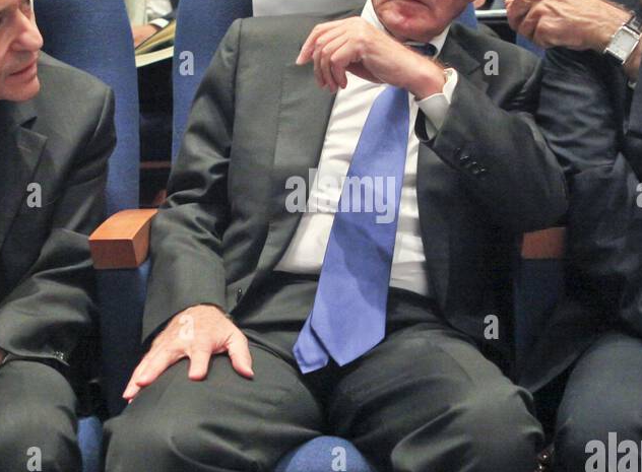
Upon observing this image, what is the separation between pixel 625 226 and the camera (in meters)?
1.69

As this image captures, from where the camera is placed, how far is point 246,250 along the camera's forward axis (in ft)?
5.85

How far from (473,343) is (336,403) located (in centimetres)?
24

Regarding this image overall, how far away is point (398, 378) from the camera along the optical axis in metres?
1.59

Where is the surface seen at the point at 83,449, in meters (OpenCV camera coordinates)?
(-0.32, 0.29, 1.62)

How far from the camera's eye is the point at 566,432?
1.53 m

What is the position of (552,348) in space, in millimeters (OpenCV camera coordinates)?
(330, 161, 1697)

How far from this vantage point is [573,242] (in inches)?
66.9

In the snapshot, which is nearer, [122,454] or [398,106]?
[122,454]

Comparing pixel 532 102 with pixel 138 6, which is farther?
pixel 138 6

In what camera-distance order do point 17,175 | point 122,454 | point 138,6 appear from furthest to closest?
point 138,6 → point 17,175 → point 122,454

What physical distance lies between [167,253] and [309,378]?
0.90 feet

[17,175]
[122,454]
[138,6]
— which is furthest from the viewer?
[138,6]

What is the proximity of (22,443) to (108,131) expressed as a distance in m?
0.55

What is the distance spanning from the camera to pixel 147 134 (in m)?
2.48

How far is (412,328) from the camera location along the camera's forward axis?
1.72 meters

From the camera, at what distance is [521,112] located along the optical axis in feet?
5.94

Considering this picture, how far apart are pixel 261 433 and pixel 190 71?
2.46ft

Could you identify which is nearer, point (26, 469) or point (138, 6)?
point (26, 469)

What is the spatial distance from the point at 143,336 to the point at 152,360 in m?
0.07

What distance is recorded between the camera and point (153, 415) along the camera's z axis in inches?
59.9

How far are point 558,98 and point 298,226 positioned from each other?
43 centimetres

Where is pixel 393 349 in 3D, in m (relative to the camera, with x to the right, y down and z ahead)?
(0.10, 0.16, 1.66)
